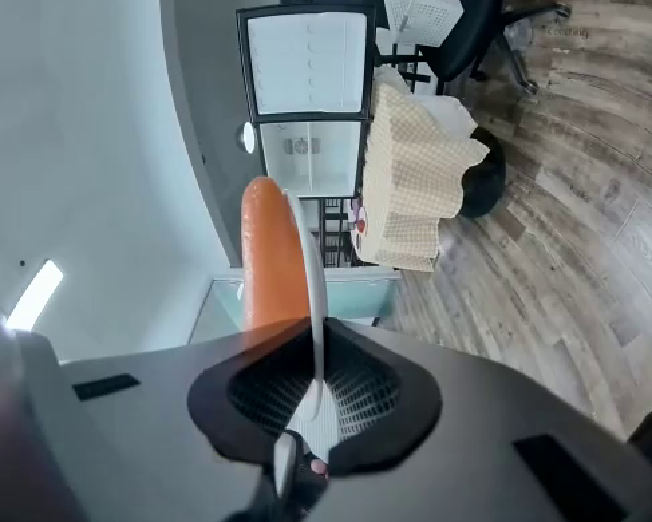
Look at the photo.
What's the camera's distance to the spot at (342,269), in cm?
244.3 cm.
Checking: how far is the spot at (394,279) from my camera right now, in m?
2.400 m.
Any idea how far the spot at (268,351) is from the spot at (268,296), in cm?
3.7 cm.
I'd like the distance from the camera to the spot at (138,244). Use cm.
180.6 cm.
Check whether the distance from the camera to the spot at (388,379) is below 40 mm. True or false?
False.
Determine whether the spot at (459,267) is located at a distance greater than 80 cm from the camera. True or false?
True.
